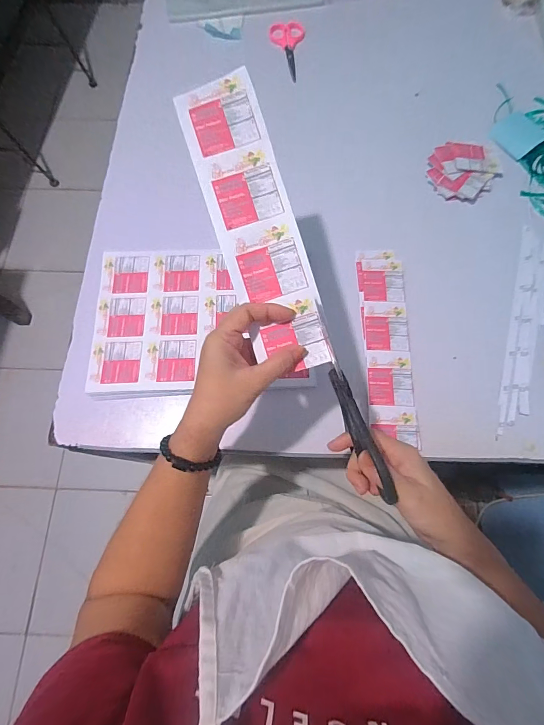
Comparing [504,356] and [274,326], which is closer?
[274,326]

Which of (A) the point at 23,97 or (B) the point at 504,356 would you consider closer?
(B) the point at 504,356

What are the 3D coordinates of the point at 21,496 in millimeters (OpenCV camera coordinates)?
(-848, 455, 1202)

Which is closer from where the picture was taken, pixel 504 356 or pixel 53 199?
pixel 504 356

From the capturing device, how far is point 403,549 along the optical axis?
300mm

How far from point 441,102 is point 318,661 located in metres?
0.806

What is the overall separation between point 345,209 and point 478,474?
907 mm

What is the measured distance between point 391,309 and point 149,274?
13.66 inches

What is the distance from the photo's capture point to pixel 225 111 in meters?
0.336

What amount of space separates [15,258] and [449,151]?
1.671 m

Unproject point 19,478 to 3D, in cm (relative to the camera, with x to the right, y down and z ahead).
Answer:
(-86.2, 39.5, 120.9)

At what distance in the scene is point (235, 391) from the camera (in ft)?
1.016

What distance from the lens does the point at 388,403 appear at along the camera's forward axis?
0.445m

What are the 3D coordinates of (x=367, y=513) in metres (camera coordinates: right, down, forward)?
(0.135, 0.213, 0.495)

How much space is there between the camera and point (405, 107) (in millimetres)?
618

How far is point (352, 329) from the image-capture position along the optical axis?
486 millimetres

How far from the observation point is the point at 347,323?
1.614ft

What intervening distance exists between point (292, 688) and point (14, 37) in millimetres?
2469

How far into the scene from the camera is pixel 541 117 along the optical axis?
1.930 ft

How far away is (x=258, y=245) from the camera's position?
13.19 inches

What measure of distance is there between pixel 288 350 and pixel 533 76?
29.35 inches

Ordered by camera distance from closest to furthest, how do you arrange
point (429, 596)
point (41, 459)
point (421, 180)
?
1. point (429, 596)
2. point (421, 180)
3. point (41, 459)

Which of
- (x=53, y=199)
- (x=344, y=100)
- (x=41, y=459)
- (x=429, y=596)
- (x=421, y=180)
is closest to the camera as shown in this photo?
(x=429, y=596)
